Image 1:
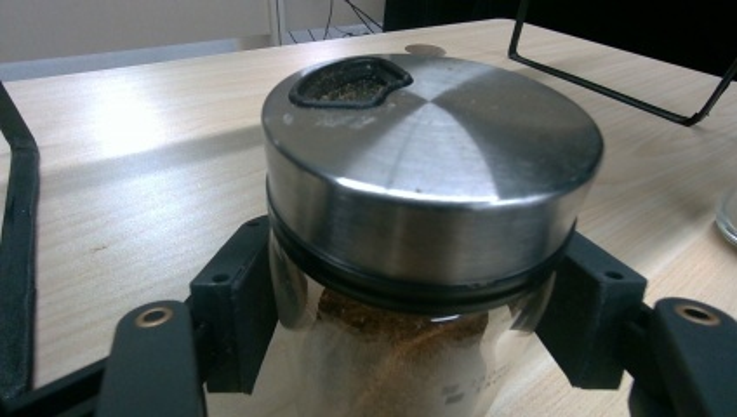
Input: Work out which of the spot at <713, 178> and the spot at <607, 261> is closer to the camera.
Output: The spot at <607, 261>
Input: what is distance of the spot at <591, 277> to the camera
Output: 7.2 cm
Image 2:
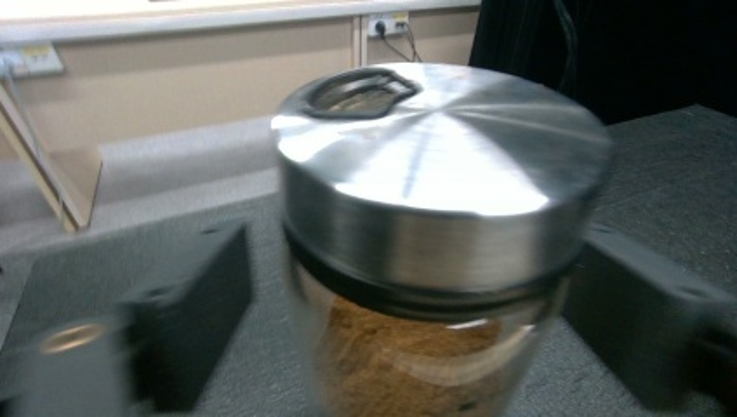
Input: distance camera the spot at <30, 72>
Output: 113.6 cm
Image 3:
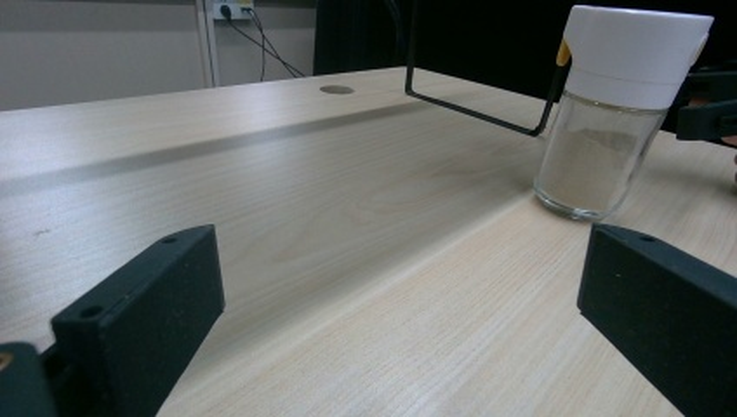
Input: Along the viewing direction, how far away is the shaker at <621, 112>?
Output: 21.8 cm
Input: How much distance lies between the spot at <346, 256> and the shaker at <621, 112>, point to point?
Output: 18.0 cm
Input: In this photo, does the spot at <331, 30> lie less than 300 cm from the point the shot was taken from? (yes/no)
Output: Yes
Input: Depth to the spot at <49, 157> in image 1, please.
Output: 25.2 cm
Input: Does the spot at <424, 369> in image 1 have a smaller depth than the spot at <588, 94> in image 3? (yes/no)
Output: Yes
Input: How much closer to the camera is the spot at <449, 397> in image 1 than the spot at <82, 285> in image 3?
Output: 9.9 cm
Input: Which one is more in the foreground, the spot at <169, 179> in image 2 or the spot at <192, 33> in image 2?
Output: The spot at <192, 33> in image 2
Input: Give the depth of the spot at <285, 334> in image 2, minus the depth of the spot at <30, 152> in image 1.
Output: 15.4 cm
